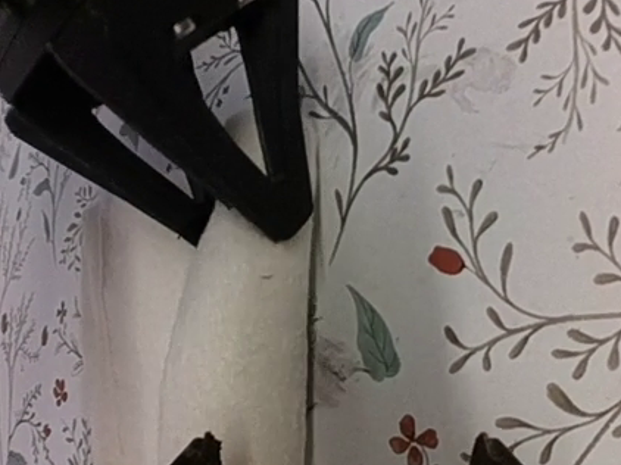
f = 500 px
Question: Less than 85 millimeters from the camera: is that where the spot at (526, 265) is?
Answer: Nope

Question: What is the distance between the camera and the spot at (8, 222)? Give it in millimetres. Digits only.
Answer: 345

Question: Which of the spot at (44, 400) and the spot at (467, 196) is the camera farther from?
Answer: spot at (44, 400)

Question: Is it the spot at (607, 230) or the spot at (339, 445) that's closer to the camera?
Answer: spot at (607, 230)

